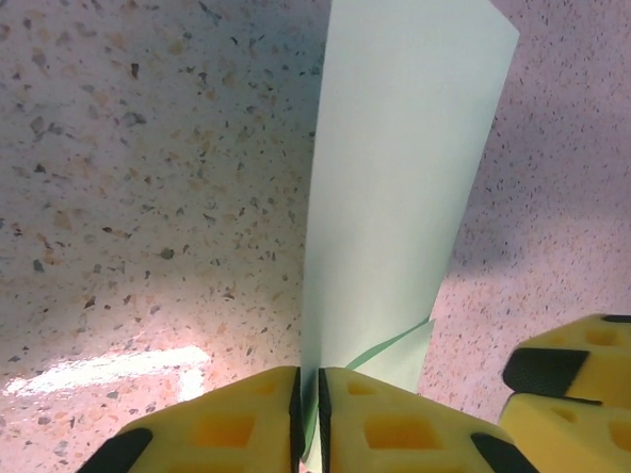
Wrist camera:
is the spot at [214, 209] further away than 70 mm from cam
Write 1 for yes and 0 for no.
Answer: 1
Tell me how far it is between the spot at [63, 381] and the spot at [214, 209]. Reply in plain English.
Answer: Just about 60 mm.
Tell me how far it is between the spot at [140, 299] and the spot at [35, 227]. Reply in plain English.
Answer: Best guess: 32 mm.
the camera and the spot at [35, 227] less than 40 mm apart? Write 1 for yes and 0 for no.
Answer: 0
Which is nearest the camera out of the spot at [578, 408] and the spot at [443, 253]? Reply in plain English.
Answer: It's the spot at [578, 408].
